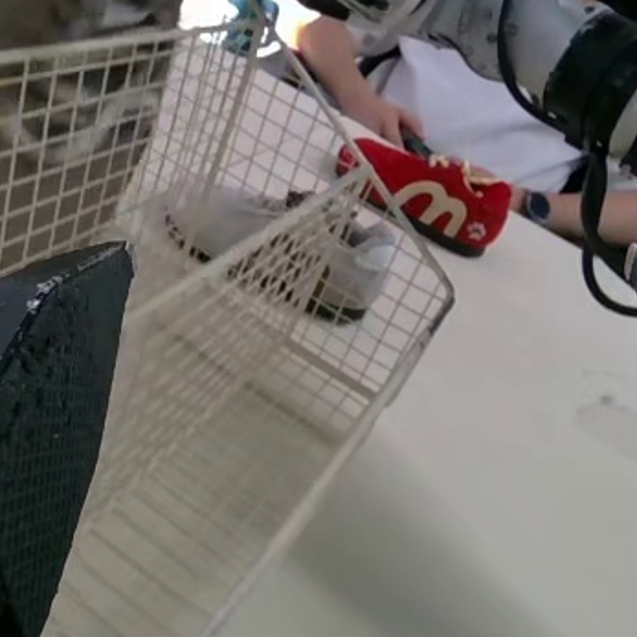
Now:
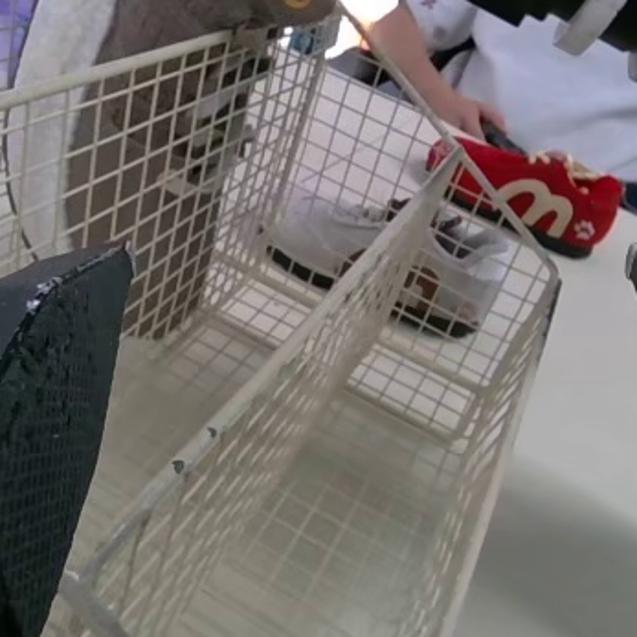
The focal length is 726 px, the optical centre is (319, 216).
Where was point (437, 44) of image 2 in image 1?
[365, 51]
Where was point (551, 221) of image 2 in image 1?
[447, 221]
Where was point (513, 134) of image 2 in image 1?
[430, 141]
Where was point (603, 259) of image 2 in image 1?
[495, 259]
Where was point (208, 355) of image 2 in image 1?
hidden
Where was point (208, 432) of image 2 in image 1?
hidden
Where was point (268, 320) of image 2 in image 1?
[165, 297]
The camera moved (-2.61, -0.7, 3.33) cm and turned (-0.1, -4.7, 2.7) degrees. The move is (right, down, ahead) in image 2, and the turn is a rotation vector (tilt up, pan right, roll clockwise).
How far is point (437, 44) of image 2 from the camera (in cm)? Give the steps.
Match in image 1: (365, 51)
Lens distortion: small
Without the rotation = (365, 51) rotated by (0.1, 4.7, -2.7) degrees = (417, 45)
Shift in x = 417 - 437 = -20 px
Pixels from centre = 417 - 319 = 98 px
Depth = (focal length × move right - pixels from centre × move ahead) / shift = (726 × (-2.61) - 98 × 3.33) / (-20) = (-1894.86 - 326.34) / (-20) = -2221.2 / (-20) = 111.1 cm
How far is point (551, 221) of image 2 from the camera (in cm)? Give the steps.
Match in image 1: (447, 221)
Lens distortion: small
Without the rotation = (447, 221) rotated by (0.1, 4.7, -2.7) degrees = (509, 212)
Shift in x = 509 - 551 = -42 px
Pixels from centre = 509 - 319 = 190 px
Depth = (focal length × move right - pixels from centre × move ahead) / shift = (726 × (-2.61) - 190 × 3.33) / (-42) = (-1894.86 - 632.7) / (-42) = -2527.56 / (-42) = 60.2 cm
